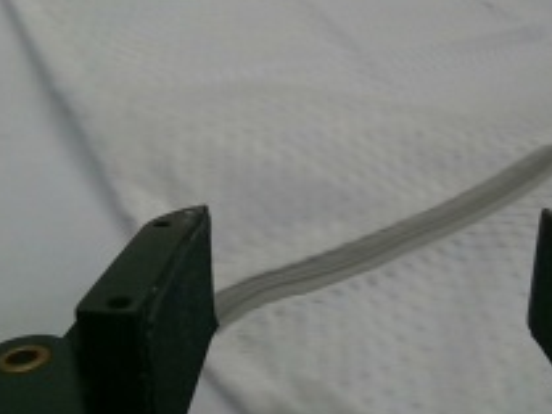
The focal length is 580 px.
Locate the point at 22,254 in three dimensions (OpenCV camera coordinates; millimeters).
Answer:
(-76, 15, 178)

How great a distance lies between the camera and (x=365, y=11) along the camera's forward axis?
0.330 m

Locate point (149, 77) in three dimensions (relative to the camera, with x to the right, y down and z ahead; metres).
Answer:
(-0.053, -0.055, 0.252)

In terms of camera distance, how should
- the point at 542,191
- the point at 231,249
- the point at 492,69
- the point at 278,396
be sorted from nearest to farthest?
the point at 278,396 < the point at 231,249 < the point at 542,191 < the point at 492,69

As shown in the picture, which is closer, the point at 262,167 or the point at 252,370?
the point at 252,370

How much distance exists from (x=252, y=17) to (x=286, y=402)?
21.3cm

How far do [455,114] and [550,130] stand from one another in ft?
0.166

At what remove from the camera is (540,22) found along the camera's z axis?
364 mm

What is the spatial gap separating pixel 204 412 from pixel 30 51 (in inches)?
7.02

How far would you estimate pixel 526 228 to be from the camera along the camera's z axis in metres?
0.220

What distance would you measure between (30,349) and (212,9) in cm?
25.9

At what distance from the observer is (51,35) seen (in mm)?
262

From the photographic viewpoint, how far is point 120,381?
0.240ft

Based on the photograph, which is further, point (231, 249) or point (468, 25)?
point (468, 25)

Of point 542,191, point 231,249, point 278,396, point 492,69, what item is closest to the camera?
point 278,396

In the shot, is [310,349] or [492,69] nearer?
[310,349]

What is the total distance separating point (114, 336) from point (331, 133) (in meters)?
0.183

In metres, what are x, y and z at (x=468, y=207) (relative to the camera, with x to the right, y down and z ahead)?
(0.076, 0.000, 0.222)

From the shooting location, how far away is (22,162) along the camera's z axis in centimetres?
20.6

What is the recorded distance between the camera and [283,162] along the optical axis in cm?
22.5

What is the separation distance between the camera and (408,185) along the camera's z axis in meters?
0.226

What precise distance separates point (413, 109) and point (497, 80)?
0.067 meters

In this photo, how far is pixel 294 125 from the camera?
24.3 cm
